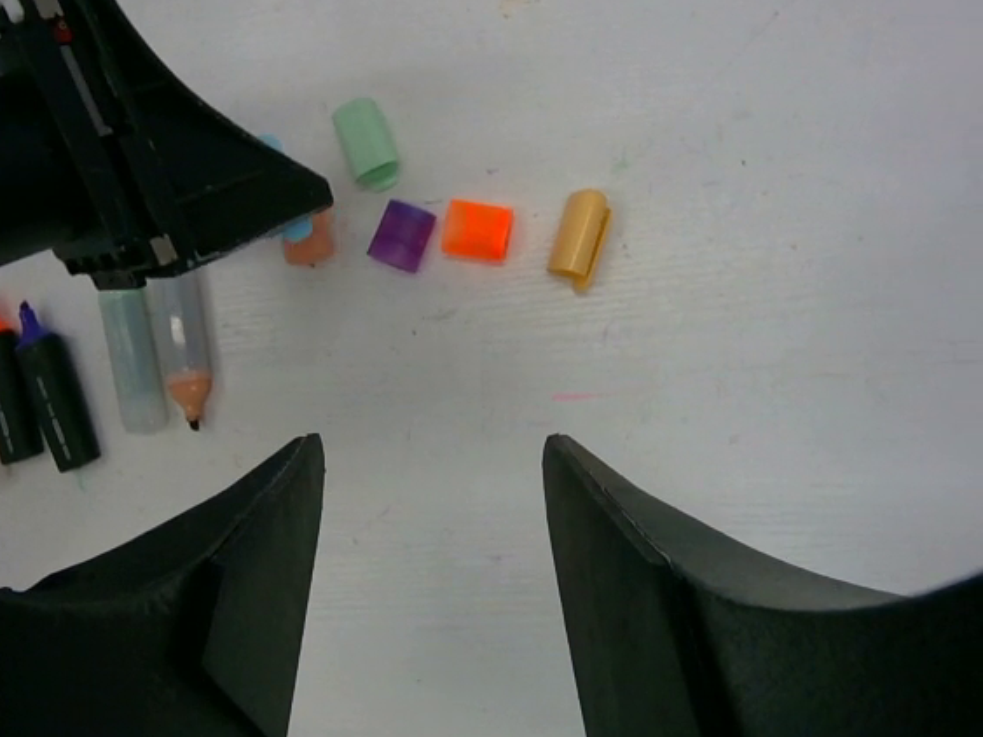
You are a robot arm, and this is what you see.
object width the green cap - 2.5 centimeters
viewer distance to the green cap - 34.0 centimeters
